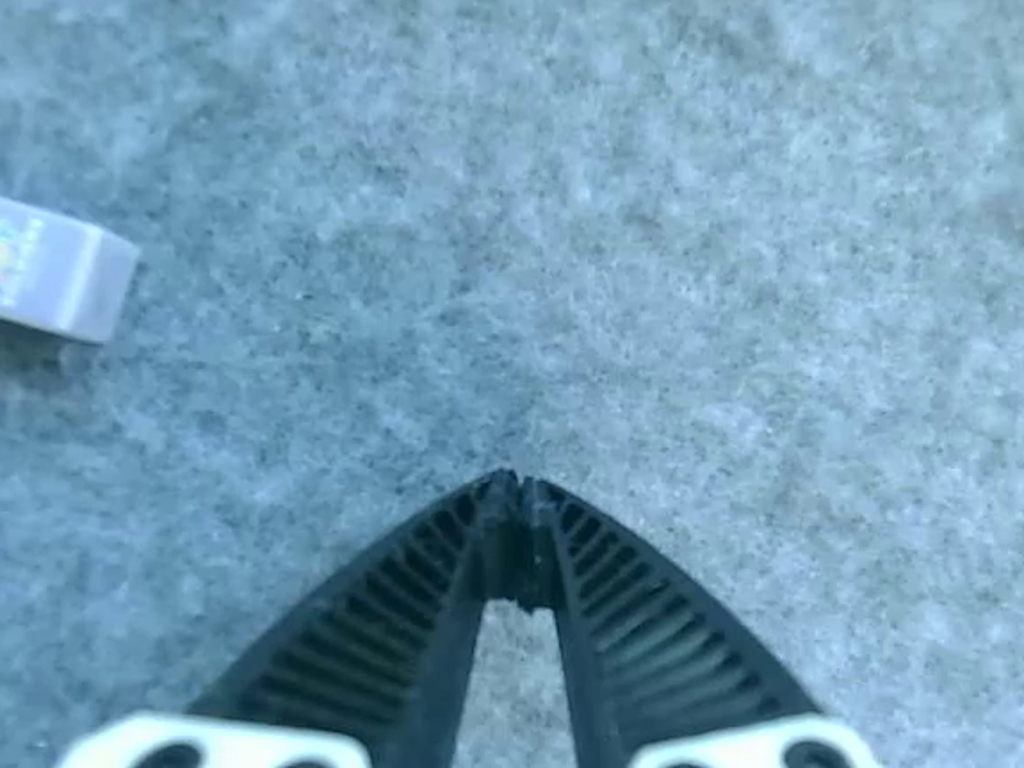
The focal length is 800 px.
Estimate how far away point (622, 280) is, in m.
0.141
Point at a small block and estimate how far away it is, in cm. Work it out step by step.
Pixel: (52, 266)
Edge pixels: (31, 326), (62, 217)
Apparent size = sqrt((62 - 31)^2 + (326 - 217)^2) = 113 px
Physical size: about 1.6 cm
Distance = focal length * physical size / apparent size = 800 * 1.6 / 113 = 11.3 cm
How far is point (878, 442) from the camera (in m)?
0.146
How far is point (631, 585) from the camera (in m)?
0.100
